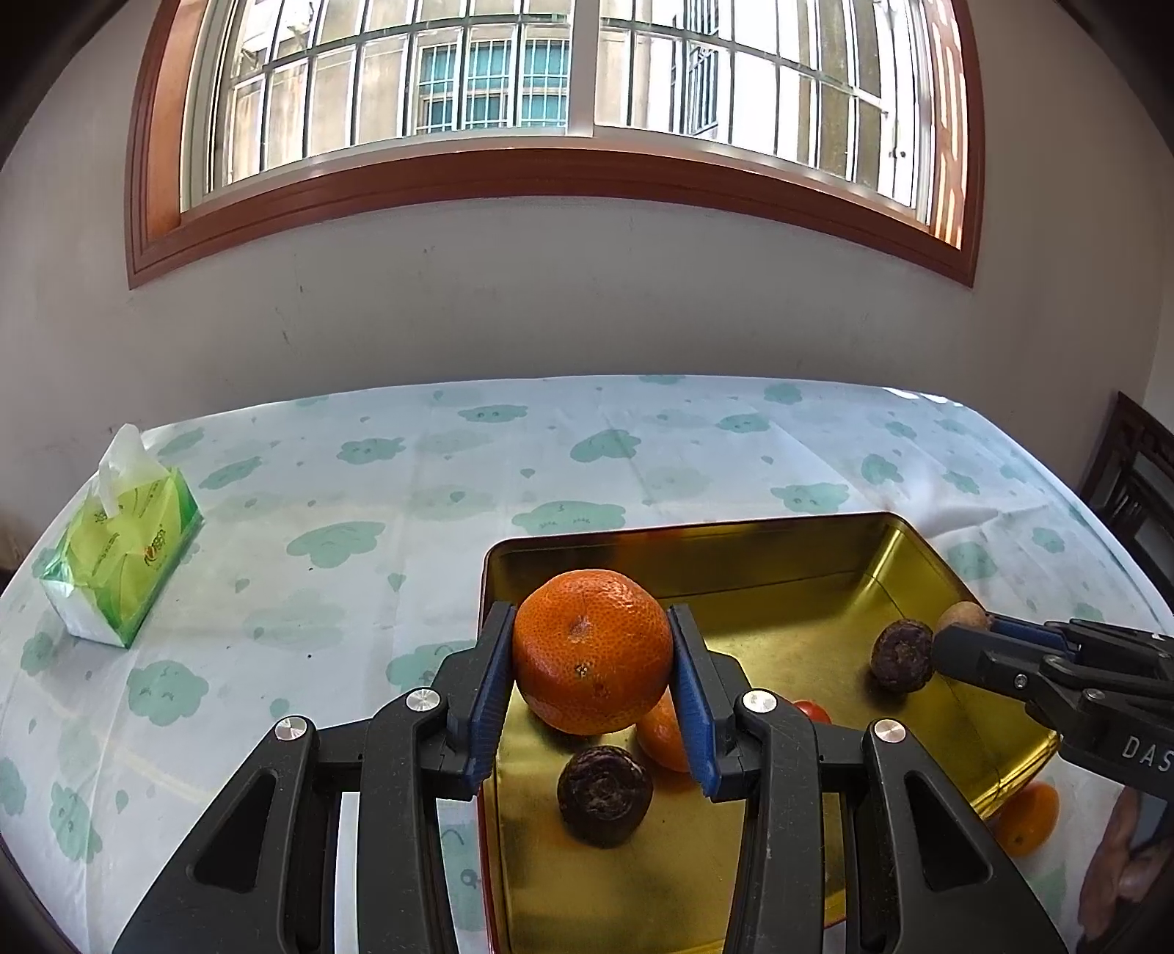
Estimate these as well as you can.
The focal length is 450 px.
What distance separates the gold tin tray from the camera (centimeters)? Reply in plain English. The depth is 23.7 cm.
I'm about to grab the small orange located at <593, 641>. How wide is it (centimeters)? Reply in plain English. Something like 3.8 cm.
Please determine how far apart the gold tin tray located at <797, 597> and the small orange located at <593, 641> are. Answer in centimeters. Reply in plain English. About 18.6 cm.
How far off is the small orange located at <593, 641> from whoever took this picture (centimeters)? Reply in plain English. 9.7 cm from the camera.
